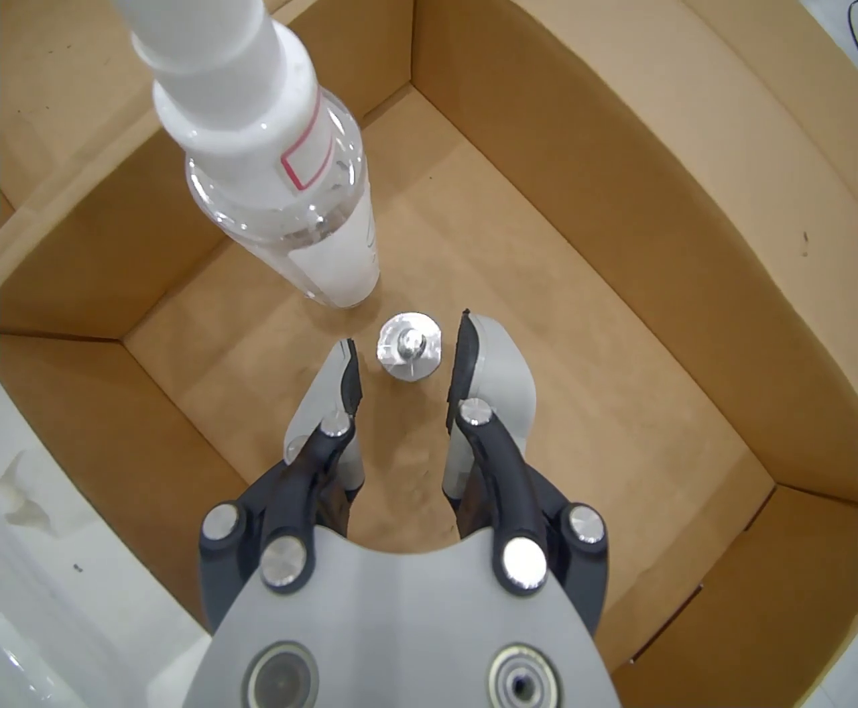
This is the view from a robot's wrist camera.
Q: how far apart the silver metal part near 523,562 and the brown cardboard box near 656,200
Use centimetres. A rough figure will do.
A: 13 centimetres
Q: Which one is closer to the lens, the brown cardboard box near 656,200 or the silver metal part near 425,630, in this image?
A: The silver metal part
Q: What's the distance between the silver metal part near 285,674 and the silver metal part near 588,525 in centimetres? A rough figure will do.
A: 6 centimetres
